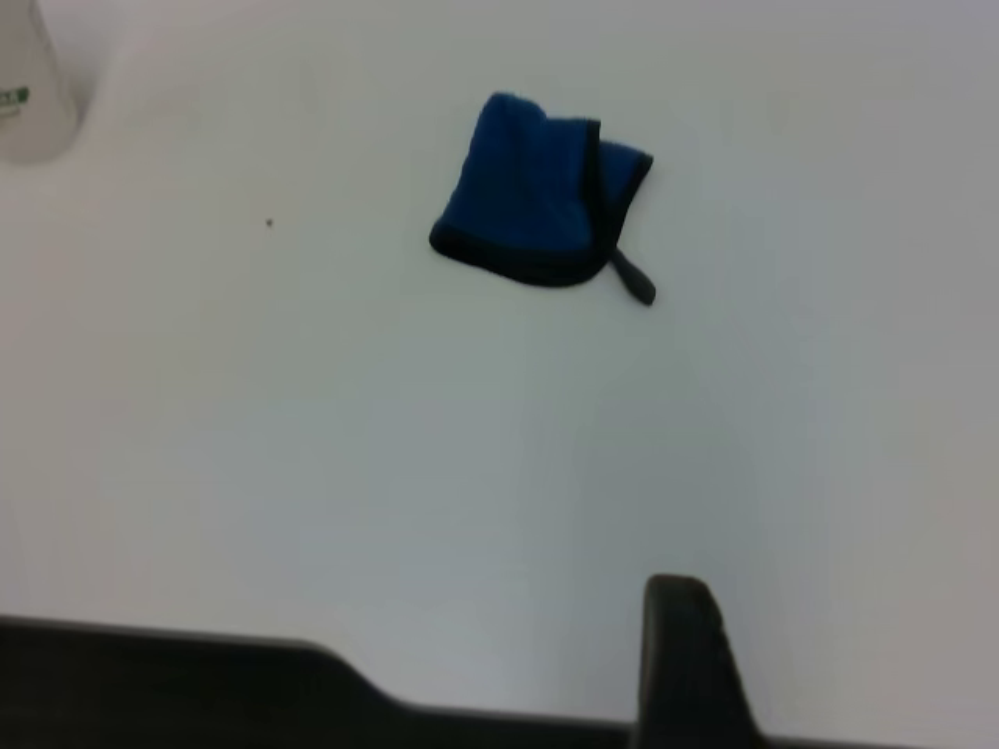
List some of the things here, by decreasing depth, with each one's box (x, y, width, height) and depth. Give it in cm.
- white bottle: [0, 0, 78, 164], 57.7 cm
- blue cloth: [431, 94, 221, 192], 57.0 cm

